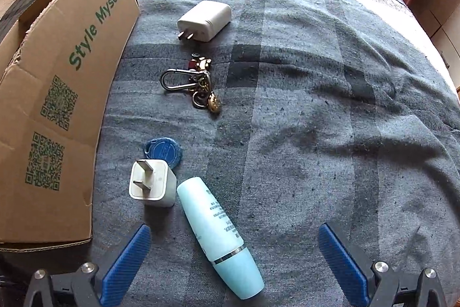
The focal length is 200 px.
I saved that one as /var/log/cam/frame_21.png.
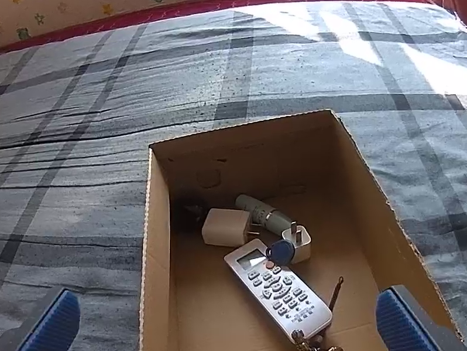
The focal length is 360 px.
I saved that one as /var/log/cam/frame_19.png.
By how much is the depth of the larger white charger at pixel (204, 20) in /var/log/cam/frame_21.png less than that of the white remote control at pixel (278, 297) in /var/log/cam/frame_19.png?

17.2 cm.

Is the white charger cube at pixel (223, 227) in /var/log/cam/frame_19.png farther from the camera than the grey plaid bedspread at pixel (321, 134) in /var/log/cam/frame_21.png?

Yes.

